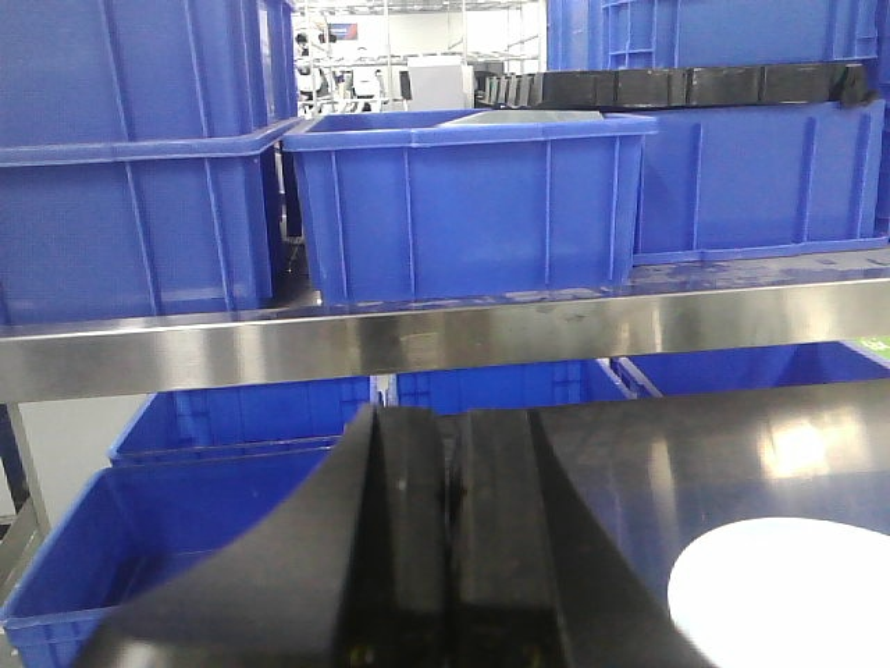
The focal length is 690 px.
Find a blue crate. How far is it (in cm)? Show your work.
Pixel: (422, 209)
Edge pixels: (302, 211), (636, 195)
Span in pixels = √((636 − 302)² + (211 − 195)²) = 334 px
True span ≈ 32.2 cm
Depth = focal length × true span / span in pixels = 690 × 32.2 / 334 = 66.5 cm
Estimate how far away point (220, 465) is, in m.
1.09
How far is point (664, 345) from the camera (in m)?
0.64
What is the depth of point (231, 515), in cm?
112.1
